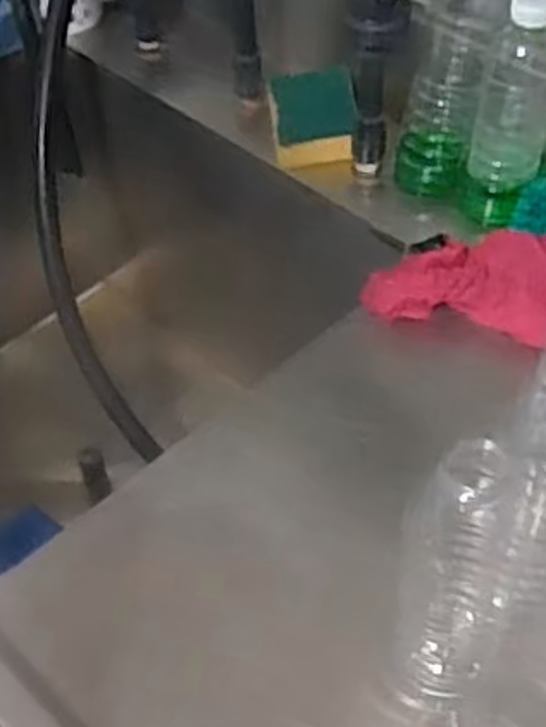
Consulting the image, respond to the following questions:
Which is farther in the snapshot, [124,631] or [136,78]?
[136,78]

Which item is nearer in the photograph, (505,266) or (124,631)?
(124,631)

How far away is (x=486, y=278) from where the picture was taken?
73.7cm

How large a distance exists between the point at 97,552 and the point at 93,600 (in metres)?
0.034

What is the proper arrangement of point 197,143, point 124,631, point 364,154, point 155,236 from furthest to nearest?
1. point 155,236
2. point 197,143
3. point 364,154
4. point 124,631

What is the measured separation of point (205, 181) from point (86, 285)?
24.6 cm

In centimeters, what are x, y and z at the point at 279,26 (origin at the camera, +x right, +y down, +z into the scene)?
(0.4, -31.8, 97.8)

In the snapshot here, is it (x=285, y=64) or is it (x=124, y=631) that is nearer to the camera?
(x=124, y=631)

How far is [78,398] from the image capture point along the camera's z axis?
1186 millimetres

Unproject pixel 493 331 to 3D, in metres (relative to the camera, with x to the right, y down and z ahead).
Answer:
(0.162, -0.021, 0.733)

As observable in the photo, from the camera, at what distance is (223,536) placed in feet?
2.108

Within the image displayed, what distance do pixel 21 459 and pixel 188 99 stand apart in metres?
0.462

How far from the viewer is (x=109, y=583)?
60.8 centimetres

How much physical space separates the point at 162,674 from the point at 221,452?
173 millimetres

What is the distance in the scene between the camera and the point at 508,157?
2.623ft

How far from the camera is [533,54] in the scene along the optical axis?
29.42 inches

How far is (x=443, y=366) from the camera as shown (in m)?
0.728

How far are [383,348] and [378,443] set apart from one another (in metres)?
0.083

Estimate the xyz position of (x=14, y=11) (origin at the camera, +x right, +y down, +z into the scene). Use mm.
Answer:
(-269, -359, 1037)

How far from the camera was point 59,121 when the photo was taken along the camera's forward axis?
1.122m

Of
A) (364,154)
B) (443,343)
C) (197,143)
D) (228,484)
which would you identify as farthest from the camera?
(197,143)

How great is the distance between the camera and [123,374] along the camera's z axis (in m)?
1.320

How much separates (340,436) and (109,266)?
26.99 inches
